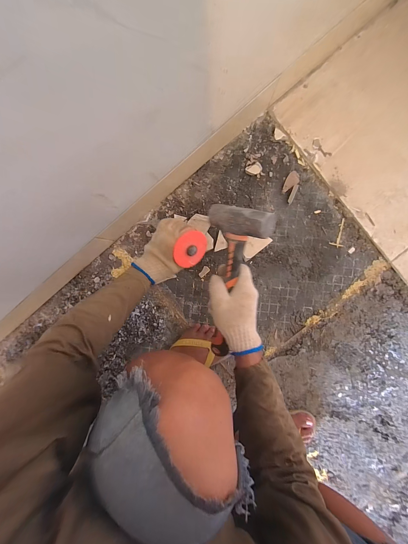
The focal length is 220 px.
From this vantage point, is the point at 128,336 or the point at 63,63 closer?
the point at 63,63

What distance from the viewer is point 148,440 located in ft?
0.520

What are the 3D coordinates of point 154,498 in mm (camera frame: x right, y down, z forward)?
(-33, 150, 145)

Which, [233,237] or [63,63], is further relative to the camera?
[233,237]

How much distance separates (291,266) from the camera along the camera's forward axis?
22.64 inches

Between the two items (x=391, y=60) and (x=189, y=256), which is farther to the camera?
(x=391, y=60)

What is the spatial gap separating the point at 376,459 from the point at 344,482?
0.356ft

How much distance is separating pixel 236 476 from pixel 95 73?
358 mm

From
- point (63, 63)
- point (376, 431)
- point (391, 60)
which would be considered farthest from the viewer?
point (376, 431)

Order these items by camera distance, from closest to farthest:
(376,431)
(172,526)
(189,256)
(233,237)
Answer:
(172,526)
(233,237)
(189,256)
(376,431)

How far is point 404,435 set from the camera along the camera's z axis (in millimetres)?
602

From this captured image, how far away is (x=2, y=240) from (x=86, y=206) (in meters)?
0.122

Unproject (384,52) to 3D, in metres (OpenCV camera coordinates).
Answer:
(0.434, -0.528, 0.527)

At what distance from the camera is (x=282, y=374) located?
59.5 centimetres

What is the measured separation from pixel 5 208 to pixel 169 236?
0.234 m

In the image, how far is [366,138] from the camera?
54.4 cm

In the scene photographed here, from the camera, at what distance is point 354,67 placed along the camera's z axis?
53.6cm

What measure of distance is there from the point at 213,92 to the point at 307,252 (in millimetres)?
415

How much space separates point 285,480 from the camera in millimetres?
293

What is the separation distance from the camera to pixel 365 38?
53.2 centimetres

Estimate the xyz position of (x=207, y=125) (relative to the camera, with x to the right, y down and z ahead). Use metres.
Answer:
(0.007, -0.276, 0.412)

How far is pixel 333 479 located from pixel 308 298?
20.31 inches

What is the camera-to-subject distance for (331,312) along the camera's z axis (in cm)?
58.1
